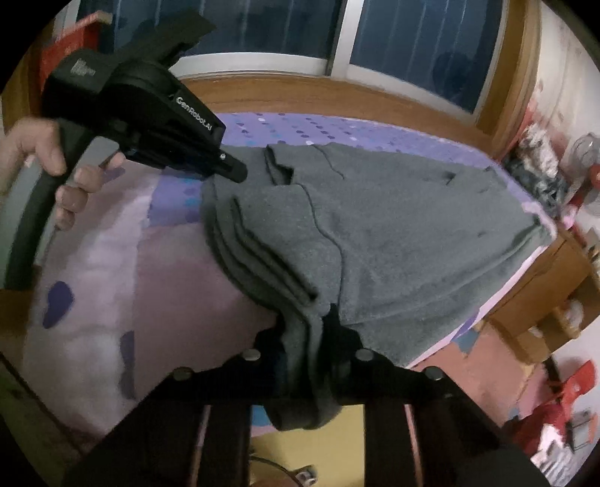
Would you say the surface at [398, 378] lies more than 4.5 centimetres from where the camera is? yes
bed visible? yes
